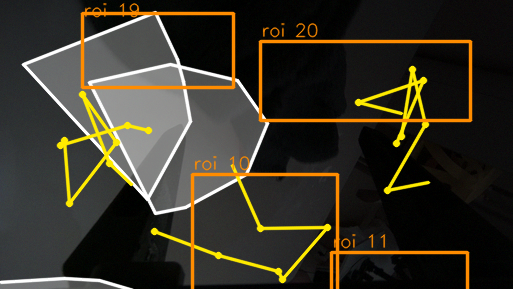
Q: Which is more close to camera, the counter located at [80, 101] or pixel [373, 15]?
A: The counter located at [80, 101].
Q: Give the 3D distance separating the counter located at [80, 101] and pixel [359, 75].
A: 201 millimetres.
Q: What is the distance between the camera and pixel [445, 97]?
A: 572 millimetres.
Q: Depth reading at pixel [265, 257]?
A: 258 millimetres.
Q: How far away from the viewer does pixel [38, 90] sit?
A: 94 millimetres.
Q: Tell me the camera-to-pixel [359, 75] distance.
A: 219 millimetres.
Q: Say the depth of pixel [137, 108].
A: 118 millimetres.
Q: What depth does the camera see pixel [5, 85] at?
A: 88 millimetres.
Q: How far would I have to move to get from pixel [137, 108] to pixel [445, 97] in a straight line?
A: 664 millimetres.
